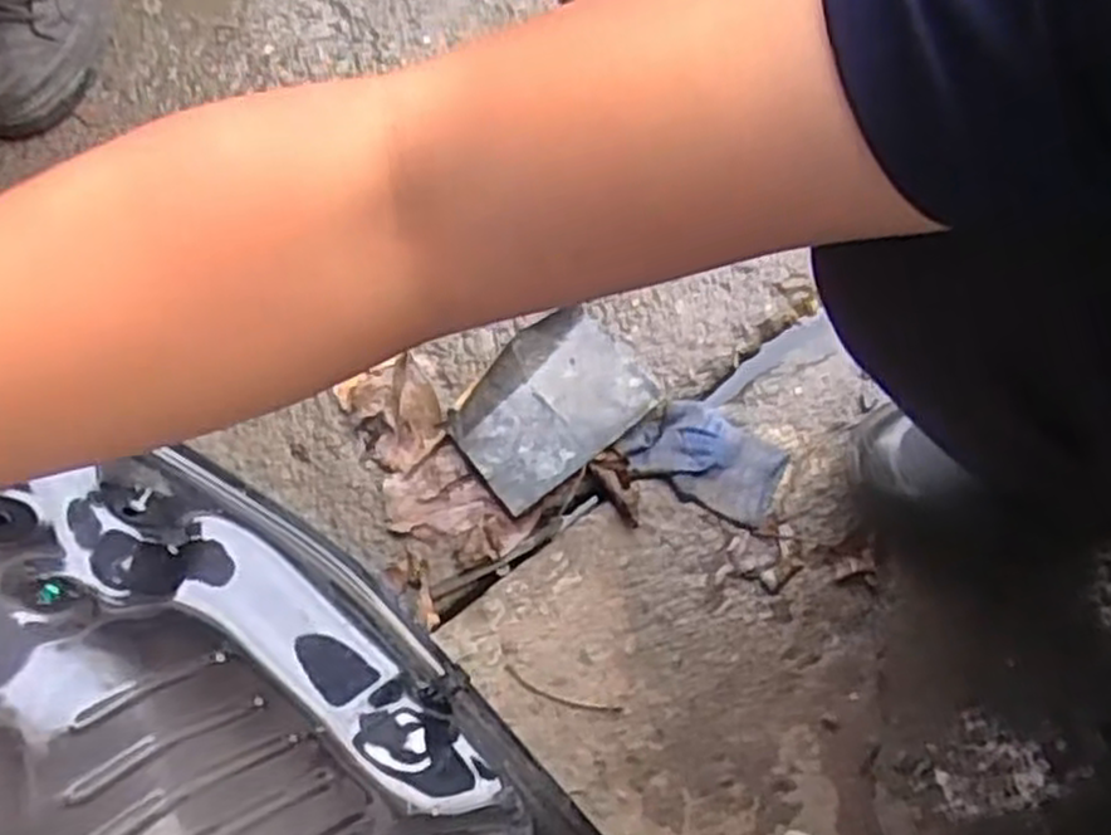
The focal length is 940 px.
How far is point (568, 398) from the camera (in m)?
0.701
